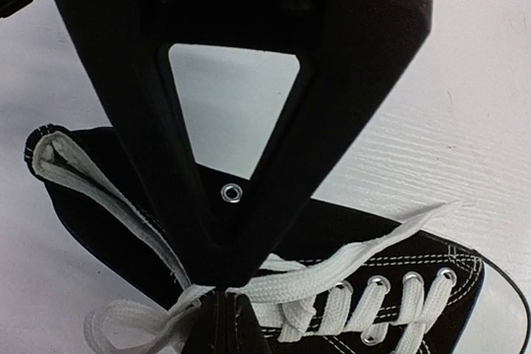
**left or right of the jaws: the shoe at pixel (361,294)
Tell me briefly.**
Pretty sure it's right.

**How far ahead of your fingertips is the shoe at pixel (361,294), counting only the way the gripper faces? Tell me briefly.**
Approx. 0.9cm.

